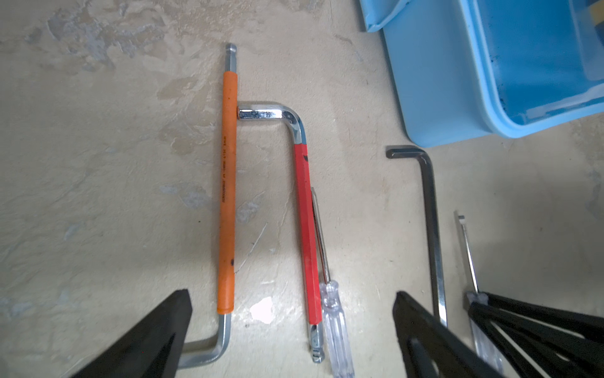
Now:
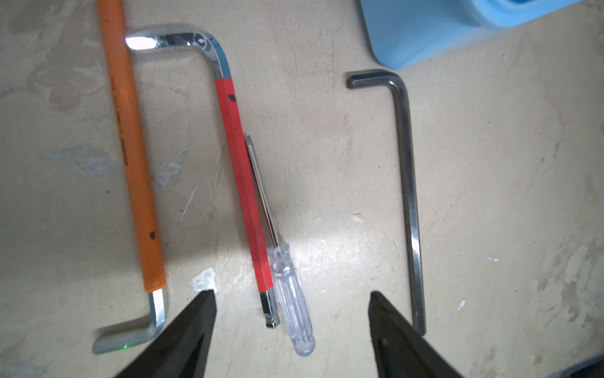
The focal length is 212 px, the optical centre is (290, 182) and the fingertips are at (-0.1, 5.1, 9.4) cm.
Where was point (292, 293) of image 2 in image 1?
[340, 328]
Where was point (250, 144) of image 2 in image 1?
[314, 194]
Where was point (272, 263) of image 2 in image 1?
[323, 297]
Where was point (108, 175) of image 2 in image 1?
[202, 208]
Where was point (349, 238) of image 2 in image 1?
[384, 282]
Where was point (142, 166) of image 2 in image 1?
[233, 203]
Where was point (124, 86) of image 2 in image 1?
[231, 142]
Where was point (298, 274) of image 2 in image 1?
[341, 312]
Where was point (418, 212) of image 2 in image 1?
[442, 265]
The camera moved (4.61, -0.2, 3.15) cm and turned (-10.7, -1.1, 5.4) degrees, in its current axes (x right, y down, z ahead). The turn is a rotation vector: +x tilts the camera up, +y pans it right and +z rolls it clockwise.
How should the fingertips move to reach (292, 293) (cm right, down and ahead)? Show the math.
Match in image 1: (340, 328)
Lens distortion: small
Without the rotation = (340, 328) rotated by (10.7, 1.1, -5.4) degrees = (350, 272)
Disparity in x = 350 - 292 = 58 px
Pixels from centre = 350 - 290 = 60 px
Depth = (focal length · move right - pixels from centre · move ahead) / disparity = (212 · 4.61 - 60 · 3.15) / 58 = (977.32 - 189) / 58 = 788.32 / 58 = 13.6 cm
Right of the camera ≈ 0.2 cm
Down from the camera ≈ 6.6 cm
Offset = (right, down, depth) - fingertips = (0.2, 6.6, 13.6) - (-0.1, 5.1, 9.4) = (0.3, 1.5, 4.2) cm
Between the fingers? no
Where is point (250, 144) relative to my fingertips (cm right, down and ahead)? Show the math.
Match in image 1: (314, 194)
Lens distortion: small
Without the rotation = (314, 194) rotated by (10.7, 1.1, -5.4) degrees = (317, 152)
Disparity in x = 317 - 250 = 67 px
Pixels from centre = 317 - 290 = 27 px
Depth = (focal length · move right - pixels from centre · move ahead) / disparity = (212 · 4.61 - 27 · 3.15) / 67 = (977.32 - 85.05) / 67 = 892.27 / 67 = 13.3 cm
Right of the camera ≈ -2.5 cm
Down from the camera ≈ -2.2 cm
Offset = (right, down, depth) - fingertips = (-2.5, -2.2, 13.3) - (-0.1, 5.1, 9.4) = (-2.4, -7.3, 3.9) cm
Between the fingers? no
